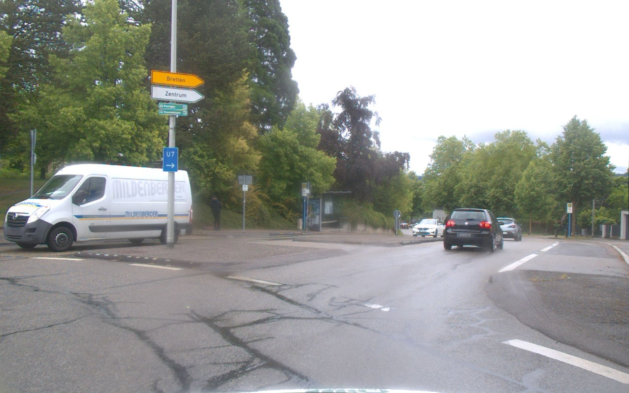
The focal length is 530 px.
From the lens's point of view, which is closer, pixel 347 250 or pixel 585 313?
pixel 585 313

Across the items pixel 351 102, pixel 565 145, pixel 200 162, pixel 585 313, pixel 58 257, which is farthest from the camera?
pixel 565 145

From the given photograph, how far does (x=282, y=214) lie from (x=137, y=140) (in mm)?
15945

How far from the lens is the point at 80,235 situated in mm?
14729

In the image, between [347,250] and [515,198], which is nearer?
[347,250]

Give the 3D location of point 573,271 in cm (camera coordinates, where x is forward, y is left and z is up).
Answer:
(1204, -577, -169)

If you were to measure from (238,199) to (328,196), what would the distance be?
14268mm

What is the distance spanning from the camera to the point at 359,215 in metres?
46.9

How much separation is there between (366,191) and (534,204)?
31.0 meters

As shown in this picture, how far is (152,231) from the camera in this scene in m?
16.8

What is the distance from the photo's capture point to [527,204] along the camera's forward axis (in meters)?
68.8

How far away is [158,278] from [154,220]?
294 inches

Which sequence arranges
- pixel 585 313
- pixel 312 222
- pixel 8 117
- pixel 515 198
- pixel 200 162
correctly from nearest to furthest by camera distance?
pixel 585 313 < pixel 8 117 < pixel 200 162 < pixel 312 222 < pixel 515 198

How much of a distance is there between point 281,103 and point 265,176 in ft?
34.9

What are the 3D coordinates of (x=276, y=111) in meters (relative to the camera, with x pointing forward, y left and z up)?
(46.29, 3.80, 6.80)

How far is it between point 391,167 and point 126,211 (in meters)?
35.3

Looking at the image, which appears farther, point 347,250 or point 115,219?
point 347,250

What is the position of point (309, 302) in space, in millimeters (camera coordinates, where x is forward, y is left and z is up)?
(7816, 150, -1536)

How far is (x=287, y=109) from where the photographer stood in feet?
159

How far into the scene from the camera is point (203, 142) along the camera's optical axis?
32.0 meters

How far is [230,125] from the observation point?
30.7 metres

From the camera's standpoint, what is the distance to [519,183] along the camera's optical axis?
70121mm

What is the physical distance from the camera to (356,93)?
149 feet
